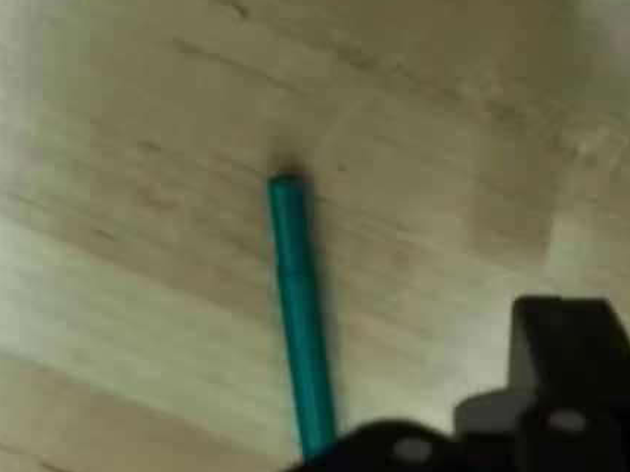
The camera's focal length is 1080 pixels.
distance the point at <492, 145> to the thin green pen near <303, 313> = 4.7 cm
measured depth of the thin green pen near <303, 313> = 20.1 cm
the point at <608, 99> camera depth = 18.8 cm
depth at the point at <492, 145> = 19.3 cm
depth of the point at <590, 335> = 15.0 cm
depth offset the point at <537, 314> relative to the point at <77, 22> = -3.5 cm
